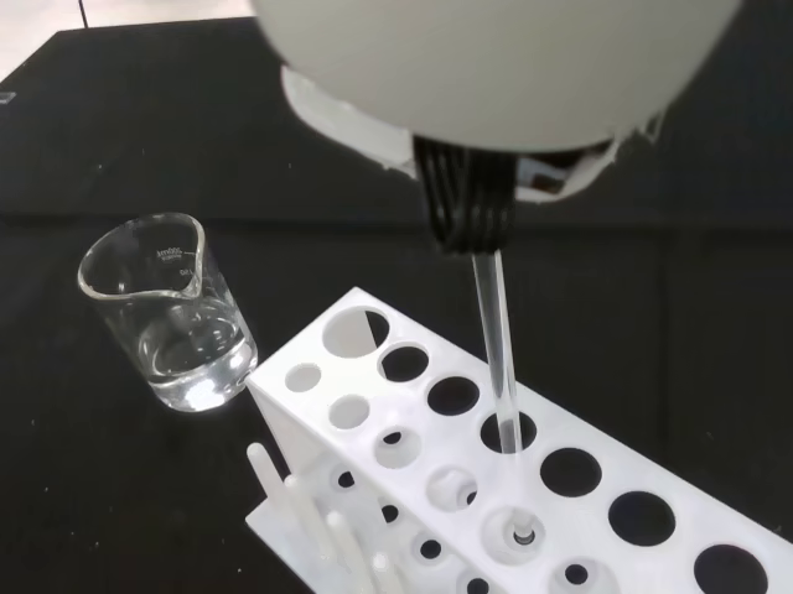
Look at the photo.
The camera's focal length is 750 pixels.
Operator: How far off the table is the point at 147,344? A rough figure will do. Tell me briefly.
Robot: Measured up from the table, the point at 147,344 is at 57 mm.
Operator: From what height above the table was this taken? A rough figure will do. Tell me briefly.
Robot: The camera is 336 mm above the table.
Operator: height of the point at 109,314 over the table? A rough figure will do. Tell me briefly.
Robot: Measured up from the table, the point at 109,314 is at 85 mm.
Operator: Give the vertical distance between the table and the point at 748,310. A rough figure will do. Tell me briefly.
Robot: The point at 748,310 is 0 mm above the table.
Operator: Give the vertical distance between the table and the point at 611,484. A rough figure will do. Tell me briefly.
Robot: Relative to the table, the height of the point at 611,484 is 92 mm.
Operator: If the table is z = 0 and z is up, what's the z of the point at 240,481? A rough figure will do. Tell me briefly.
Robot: Measured up from the table, the point at 240,481 is at 0 mm.
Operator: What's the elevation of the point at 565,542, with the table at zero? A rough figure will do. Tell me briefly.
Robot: Measured up from the table, the point at 565,542 is at 92 mm.
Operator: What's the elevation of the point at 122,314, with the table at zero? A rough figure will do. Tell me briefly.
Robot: Measured up from the table, the point at 122,314 is at 85 mm.
